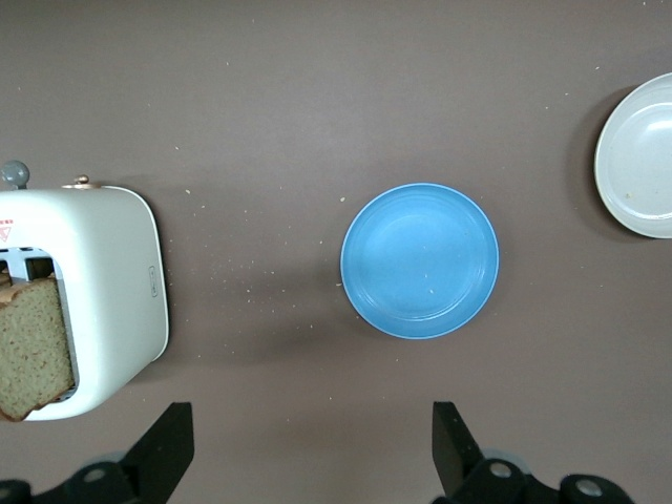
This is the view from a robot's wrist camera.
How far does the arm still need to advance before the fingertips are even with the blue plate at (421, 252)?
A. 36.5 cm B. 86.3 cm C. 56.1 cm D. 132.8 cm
A.
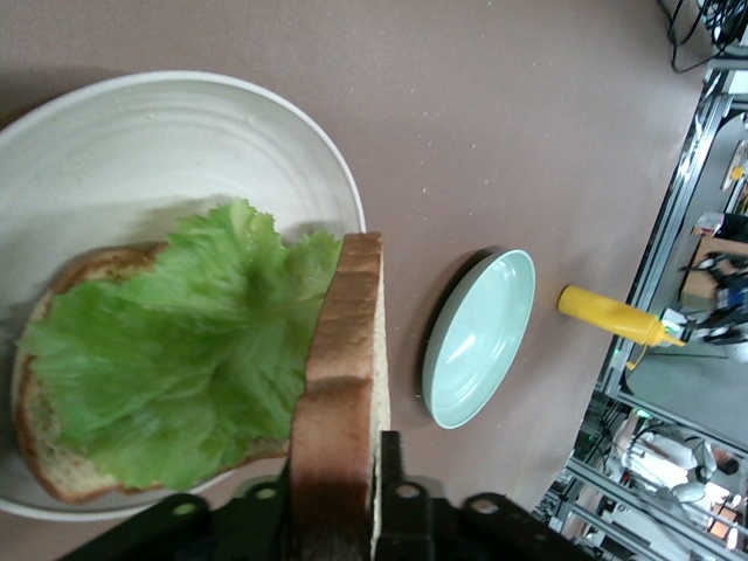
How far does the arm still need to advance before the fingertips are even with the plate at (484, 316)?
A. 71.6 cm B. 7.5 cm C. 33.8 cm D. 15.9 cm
C.
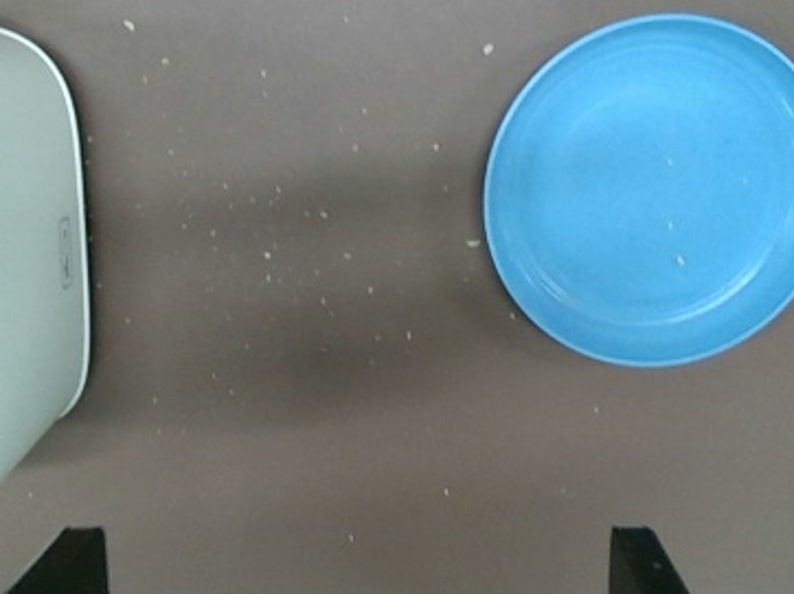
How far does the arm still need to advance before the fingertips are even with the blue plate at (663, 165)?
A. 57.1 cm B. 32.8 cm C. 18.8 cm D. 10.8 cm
B.
